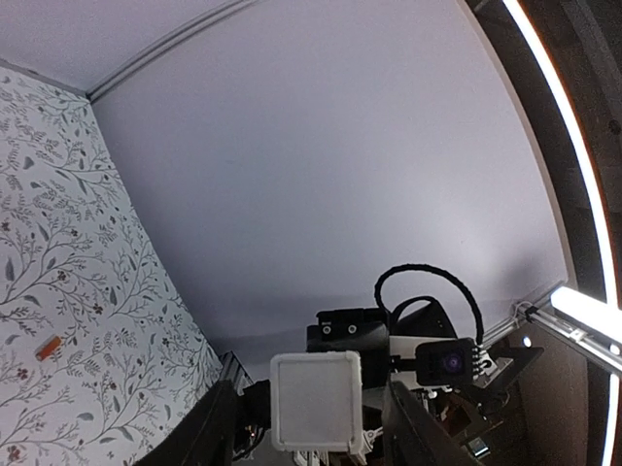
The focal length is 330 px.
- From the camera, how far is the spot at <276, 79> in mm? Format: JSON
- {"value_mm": 694}
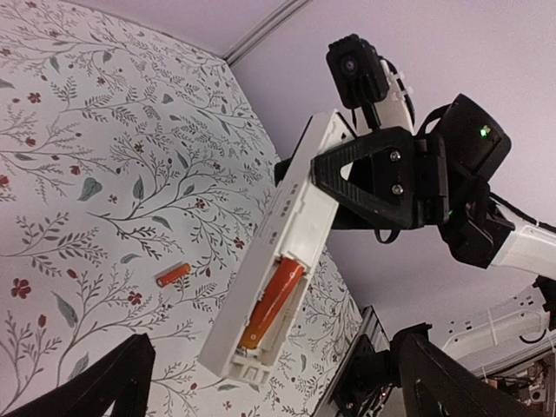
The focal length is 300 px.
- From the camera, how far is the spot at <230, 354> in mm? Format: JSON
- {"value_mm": 108}
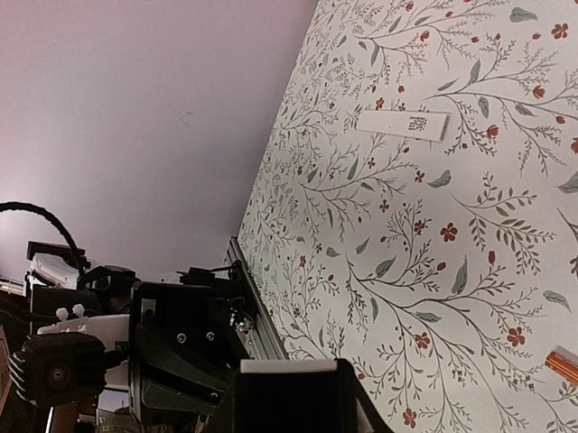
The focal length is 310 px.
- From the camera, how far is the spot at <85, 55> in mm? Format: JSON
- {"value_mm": 549}
